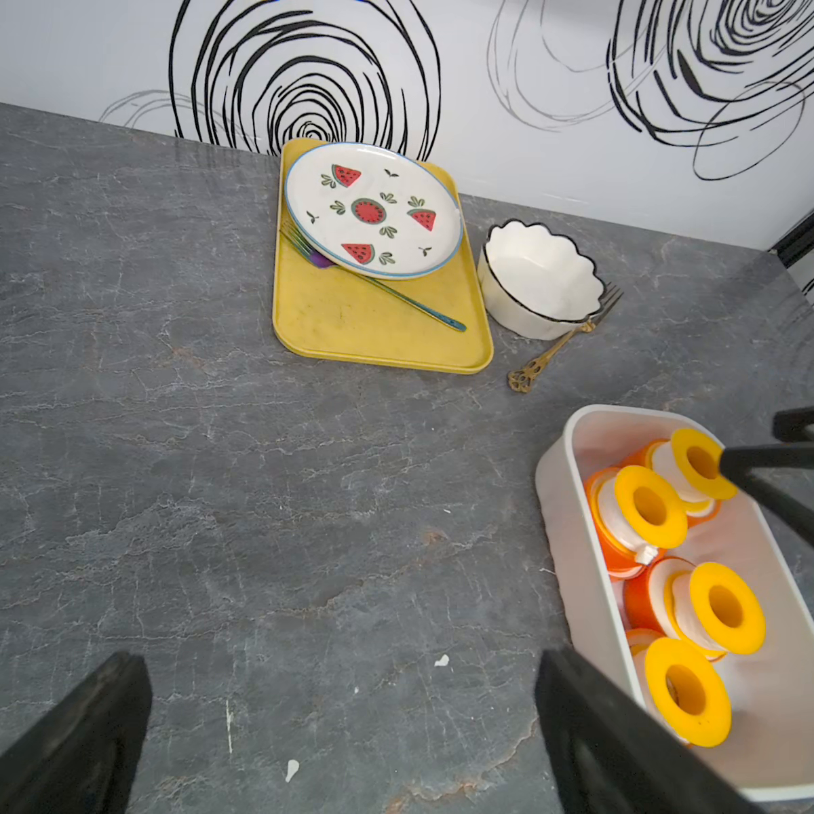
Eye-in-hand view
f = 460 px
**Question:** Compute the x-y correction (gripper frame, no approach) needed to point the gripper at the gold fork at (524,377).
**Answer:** Right: 186 millimeters, down: 92 millimeters

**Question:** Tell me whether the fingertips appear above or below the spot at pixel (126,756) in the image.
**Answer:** Above

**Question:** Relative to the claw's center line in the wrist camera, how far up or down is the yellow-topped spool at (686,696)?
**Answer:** Down: 205 millimeters

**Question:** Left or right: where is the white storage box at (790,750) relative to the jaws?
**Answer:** Right

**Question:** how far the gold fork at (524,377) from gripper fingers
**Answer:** 419 millimeters

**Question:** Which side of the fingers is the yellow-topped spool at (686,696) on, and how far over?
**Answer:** Right: 229 millimeters

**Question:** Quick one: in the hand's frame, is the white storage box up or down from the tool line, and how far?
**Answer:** Down: 239 millimeters

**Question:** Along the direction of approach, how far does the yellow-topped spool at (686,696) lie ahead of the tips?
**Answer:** 126 millimeters

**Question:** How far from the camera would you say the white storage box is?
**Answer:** 304 millimeters

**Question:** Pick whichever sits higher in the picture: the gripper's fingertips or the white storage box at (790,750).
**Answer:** The gripper's fingertips

